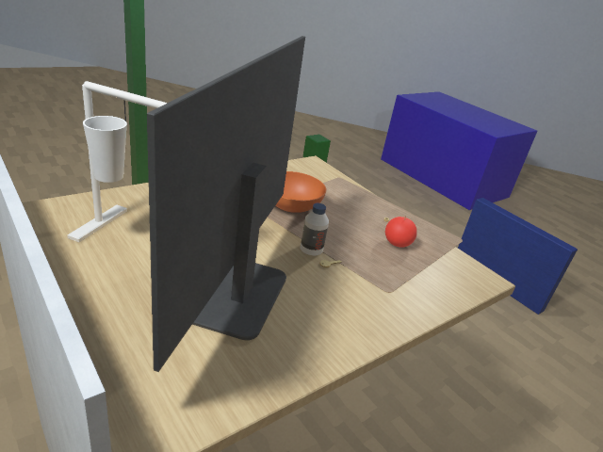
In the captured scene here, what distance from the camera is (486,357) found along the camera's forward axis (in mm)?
2057

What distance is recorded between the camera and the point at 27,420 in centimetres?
150.4

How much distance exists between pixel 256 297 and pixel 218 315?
0.093m

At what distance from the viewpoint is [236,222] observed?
32.13 inches

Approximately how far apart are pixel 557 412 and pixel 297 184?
1427 millimetres

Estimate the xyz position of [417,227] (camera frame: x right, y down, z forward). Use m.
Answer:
(0.318, 0.004, 1.284)

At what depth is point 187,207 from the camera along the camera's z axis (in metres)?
0.594

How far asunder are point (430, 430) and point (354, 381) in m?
0.320

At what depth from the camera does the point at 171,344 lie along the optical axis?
66.5 cm

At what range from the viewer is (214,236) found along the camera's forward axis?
723mm

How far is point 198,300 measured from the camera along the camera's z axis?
0.728m

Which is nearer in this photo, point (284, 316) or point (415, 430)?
point (284, 316)

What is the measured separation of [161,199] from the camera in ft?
1.696

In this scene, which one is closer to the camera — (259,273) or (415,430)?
(259,273)

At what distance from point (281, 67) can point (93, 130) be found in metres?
0.364

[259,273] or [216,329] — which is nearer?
[216,329]

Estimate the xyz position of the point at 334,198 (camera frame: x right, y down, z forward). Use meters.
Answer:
(0.097, -0.081, 1.361)

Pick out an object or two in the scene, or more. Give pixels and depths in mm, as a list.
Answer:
- bowl (301,191): 1329 mm
- cup (106,146): 887 mm
- bottle (315,231): 1061 mm
- monitor (219,199): 700 mm
